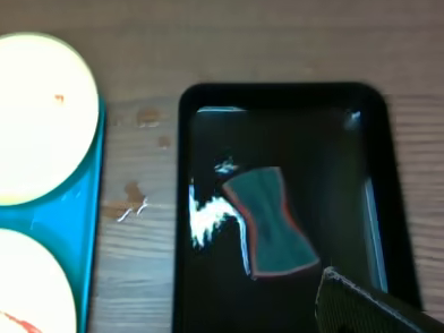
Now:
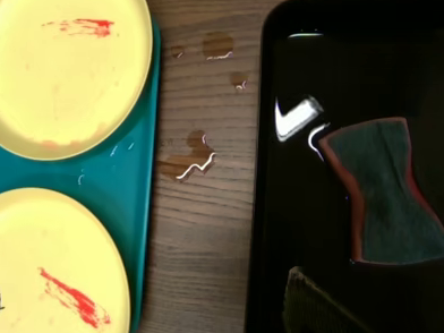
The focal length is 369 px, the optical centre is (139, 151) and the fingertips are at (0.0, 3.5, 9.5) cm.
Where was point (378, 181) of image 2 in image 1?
[262, 211]
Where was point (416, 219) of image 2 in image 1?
[289, 237]
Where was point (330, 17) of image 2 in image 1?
[225, 98]
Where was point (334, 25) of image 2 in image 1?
[229, 104]
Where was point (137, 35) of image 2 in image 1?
[86, 106]
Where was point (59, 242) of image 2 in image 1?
[13, 278]
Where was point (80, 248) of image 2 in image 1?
[33, 281]
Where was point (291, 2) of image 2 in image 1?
[198, 86]
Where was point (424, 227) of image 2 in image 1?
[295, 242]
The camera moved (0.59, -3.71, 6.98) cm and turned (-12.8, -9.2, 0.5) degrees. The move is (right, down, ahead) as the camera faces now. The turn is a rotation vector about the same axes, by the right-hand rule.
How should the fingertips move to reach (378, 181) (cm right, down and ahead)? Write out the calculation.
In image 1: (262, 211)
Lens distortion: small
Corrected for the turn = (262, 211) rotated by (12.8, 9.2, -0.5) degrees = (331, 128)
Parallax in y = 128 - 181 = -53 px
Pixels from centre = 128 - 151 = -23 px
Depth = (focal length * move down - pixels from centre * move ahead) / parallax = (369 * (-3.71) - (-23) * 6.98) / (-53) = (-1368.99 - (-160.54)) / (-53) = -1208.45 / (-53) = 22.8 cm
Right of the camera ~ 15.0 cm
Down from the camera ~ 1.9 cm
Offset = (right, down, depth) - fingertips = (15.0, 1.9, 22.8) - (0.0, 3.5, 9.5) = (15.0, -1.6, 13.3) cm
Would the fingertips close on that exact spot? no
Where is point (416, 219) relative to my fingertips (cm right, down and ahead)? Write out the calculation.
In image 1: (289, 237)
Lens distortion: small
Corrected for the turn = (289, 237) rotated by (12.8, 9.2, -0.5) degrees = (359, 155)
Parallax in y = 155 - 219 = -64 px
Pixels from centre = 155 - 151 = 4 px
Depth = (focal length * move down - pixels from centre * move ahead) / parallax = (369 * (-3.71) - 4 * 6.98) / (-64) = (-1368.99 - 27.92) / (-64) = -1396.91 / (-64) = 21.8 cm
Right of the camera ~ 16.6 cm
Down from the camera ~ 4.1 cm
Offset = (right, down, depth) - fingertips = (16.6, 4.1, 21.8) - (0.0, 3.5, 9.5) = (16.6, 0.6, 12.3) cm
Would the fingertips close on that exact spot? no
